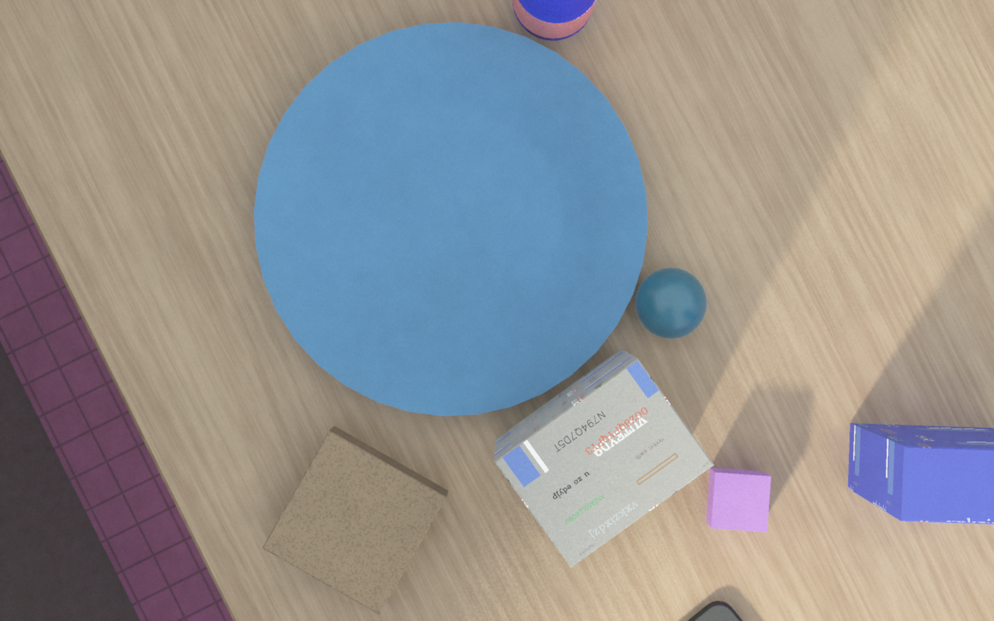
The z-distance from the camera to the box at (599, 456) is 1.18 m.
In this image, the depth of the block at (738, 499) is roughly 1.31 m.
The camera is separated from pixel (449, 66) by 1.33 m.
From the look of it, the plate at (450, 219) is 1.34 m from the camera.
Between pixel (627, 455) and pixel (204, 572), the object deeper in the scene is pixel (204, 572).
